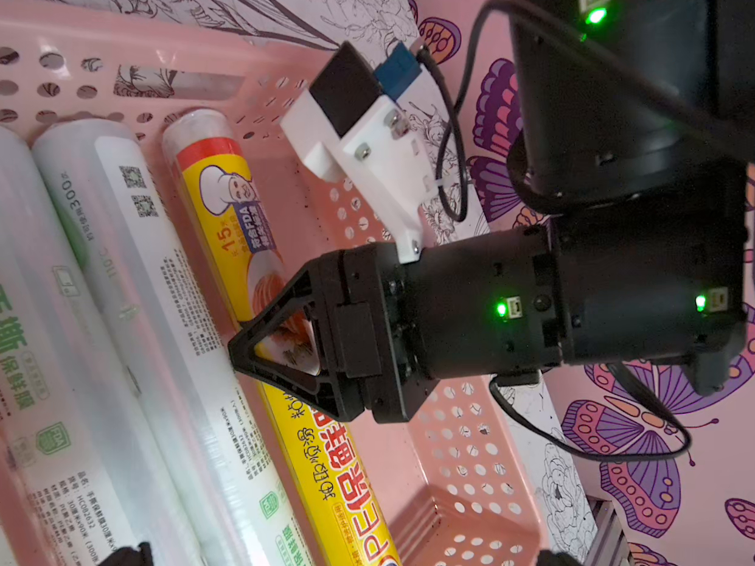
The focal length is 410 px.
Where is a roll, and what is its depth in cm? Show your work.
Location: (127, 245)
Endpoints: (157, 439), (246, 402)
Size in the image = sqrt((246 - 157)^2 + (439 - 402)^2) = 96 px
Actual size: about 4.4 cm
Depth = focal length * actual size / size in the image = 410 * 4.4 / 96 = 18.8 cm
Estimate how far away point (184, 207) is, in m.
0.22
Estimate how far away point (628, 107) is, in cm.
10.6
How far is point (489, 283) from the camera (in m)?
0.15
